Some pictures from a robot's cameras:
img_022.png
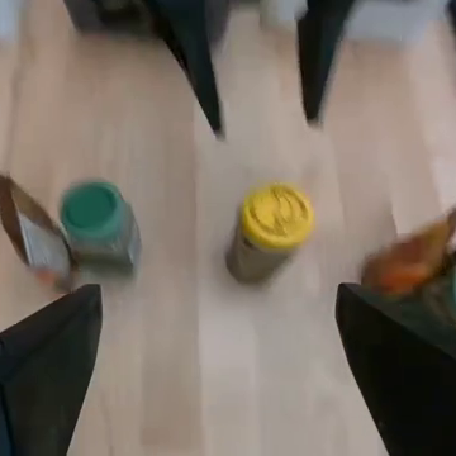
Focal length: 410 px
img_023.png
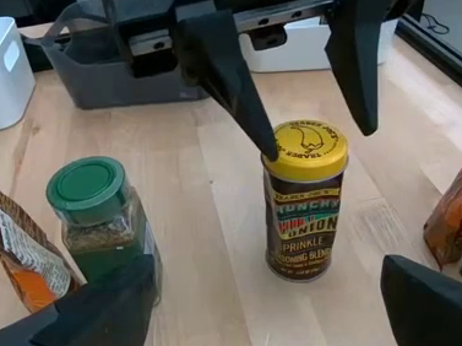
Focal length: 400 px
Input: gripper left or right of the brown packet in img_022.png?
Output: Right.
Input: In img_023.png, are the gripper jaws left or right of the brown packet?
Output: Left.
